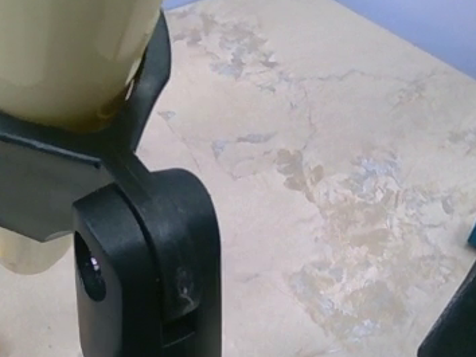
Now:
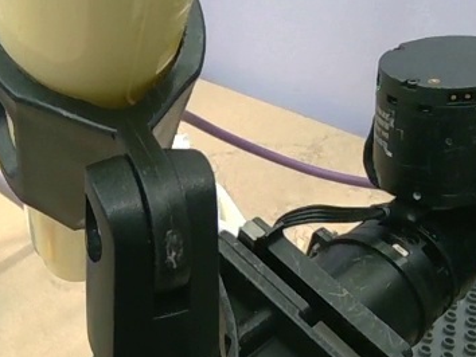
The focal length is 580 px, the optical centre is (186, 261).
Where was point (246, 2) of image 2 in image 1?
out of view
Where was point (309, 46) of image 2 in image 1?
out of view
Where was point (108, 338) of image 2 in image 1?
on the gripper
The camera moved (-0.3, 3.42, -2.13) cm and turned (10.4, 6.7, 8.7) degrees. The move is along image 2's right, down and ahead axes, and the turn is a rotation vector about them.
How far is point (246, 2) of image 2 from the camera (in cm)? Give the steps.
In image 1: out of view, so can't triangulate
Estimated depth ~ 79.9 cm
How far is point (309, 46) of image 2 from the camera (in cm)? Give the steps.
In image 1: out of view, so can't triangulate
Estimated depth ~ 76.2 cm
